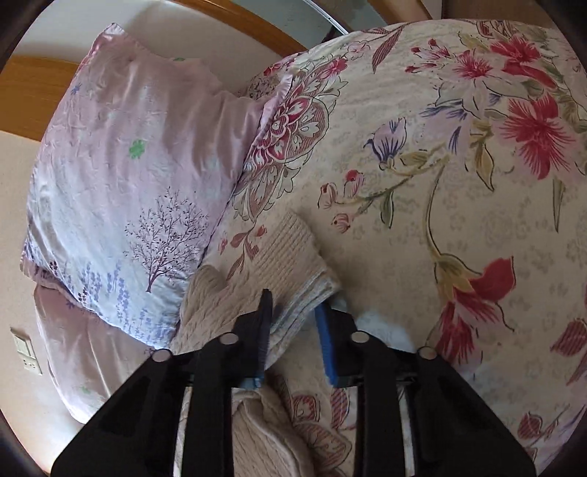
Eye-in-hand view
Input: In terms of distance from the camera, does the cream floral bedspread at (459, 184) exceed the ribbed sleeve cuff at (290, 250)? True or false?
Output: False
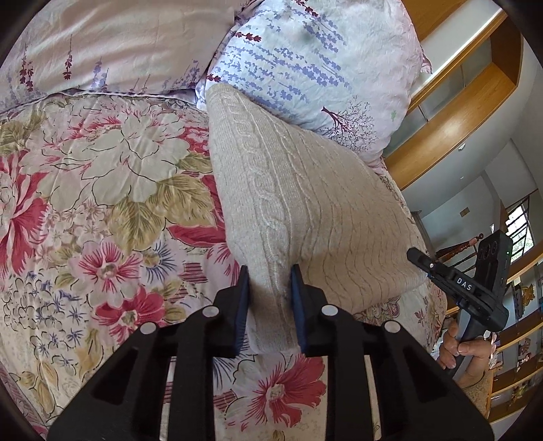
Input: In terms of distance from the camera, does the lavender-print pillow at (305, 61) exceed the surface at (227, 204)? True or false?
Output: True
